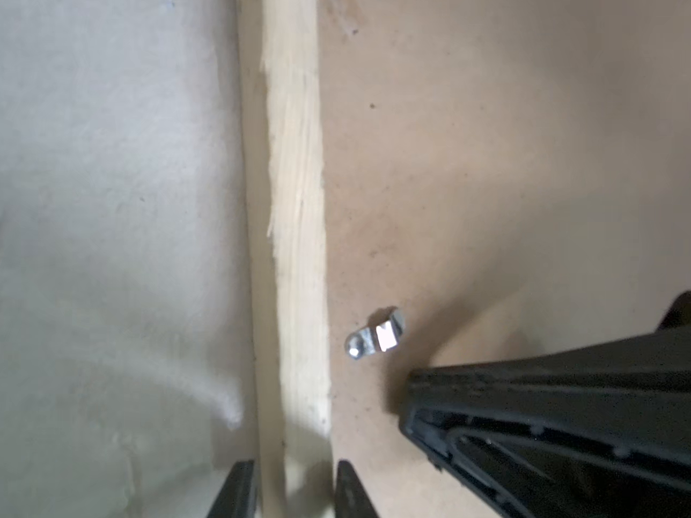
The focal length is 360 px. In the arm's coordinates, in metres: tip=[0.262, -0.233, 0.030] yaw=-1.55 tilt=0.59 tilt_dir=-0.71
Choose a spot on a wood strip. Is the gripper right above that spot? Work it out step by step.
Wood strip: pixel (278, 48)
Going straight down, the gripper lands at: (289, 483)
Error right in the picture ≈ -0.005 m
Error up in the picture ≈ 0.100 m
Picture right, in the arm's axes = (cos(yaw), sin(yaw)) = (cos(-1.55), sin(-1.55)) = (0.021, -1.000)
Picture up, in the arm's axes = (-sin(yaw), cos(yaw)) = (1.000, 0.021)
Move = error right × picture right + error up × picture up = -0.005 × (0.021, -1.000) + 0.100 × (1.000, 0.021) = (0.100, 0.007) m
New position = tip + move = (0.262, -0.233) + (0.100, 0.007) = (0.362, -0.226) m
Distance to move = √(0.100² + 0.007²) = 0.100 m
Lined up (within 0.02 m)? 0.100 ≥ 0.02, so no
